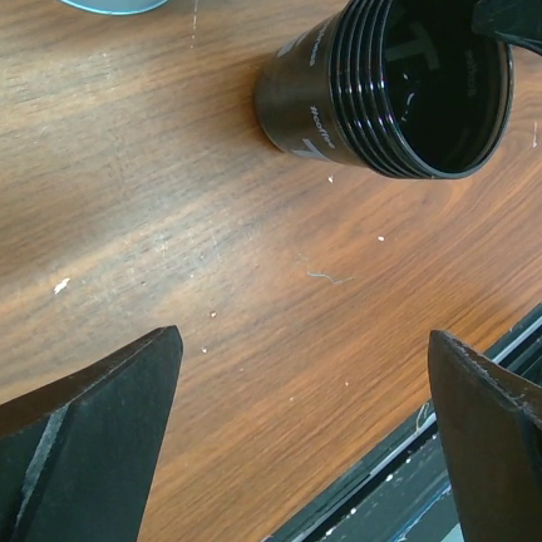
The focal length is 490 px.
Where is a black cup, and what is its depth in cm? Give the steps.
Position in the image: (412, 84)
Edges: (265, 131), (507, 47)
Apparent size = √((507 - 265)² + (131 - 47)²) = 256 px
Real size ≈ 13.2 cm
Depth = focal length × real size / apparent size = 490 × 13.2 / 256 = 25.3 cm
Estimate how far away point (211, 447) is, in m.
0.308
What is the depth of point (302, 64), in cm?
22.6
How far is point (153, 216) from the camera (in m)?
0.264
